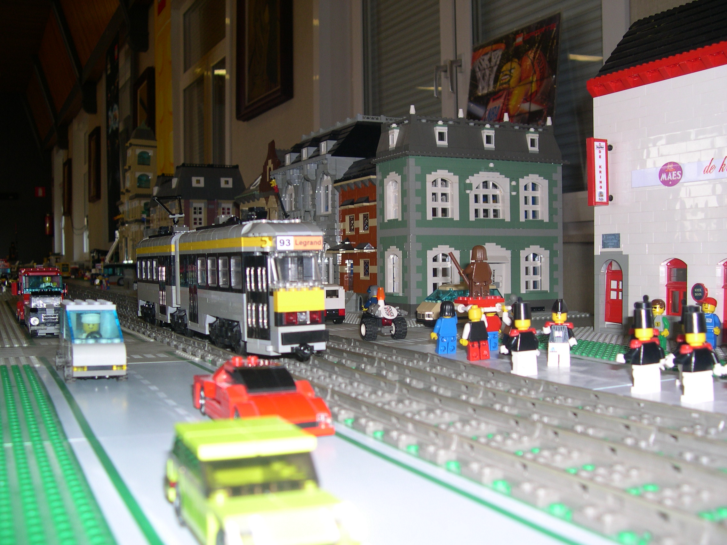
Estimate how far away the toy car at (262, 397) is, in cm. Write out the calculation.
Edges: (193, 385), (329, 409)
Real size ≈ 6.7 cm
Size in pixels = √((329 − 193)² + (409 − 385)²) = 138 px
Focal length ≈ 800 px
Distance = focal length × real size / size in pixels = 800 × 6.7 / 138 = 38.8 cm
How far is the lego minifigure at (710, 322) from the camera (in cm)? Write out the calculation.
Edges: (708, 296), (715, 347)
Real size ≈ 4.0 cm
Size in pixels = √((715 − 708)² + (347 − 296)²) = 51 px
Distance = focal length × real size / size in pixels = 800 × 4.0 / 51 = 62.7 cm
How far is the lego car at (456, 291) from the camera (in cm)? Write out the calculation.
Edges: (416, 317), (498, 289)
Real size ≈ 10.2 cm
Size in pixels = √((498 − 416)² + (317 − 289)²) = 87 px
Distance = focal length × real size / size in pixels = 800 × 10.2 / 87 = 93.8 cm
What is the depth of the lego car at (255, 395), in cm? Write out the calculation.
Edges: (192, 387), (329, 409)
Real size ≈ 6.7 cm
Size in pixels = √((329 − 192)² + (409 − 387)²) = 139 px
Distance = focal length × real size / size in pixels = 800 × 6.7 / 139 = 38.6 cm
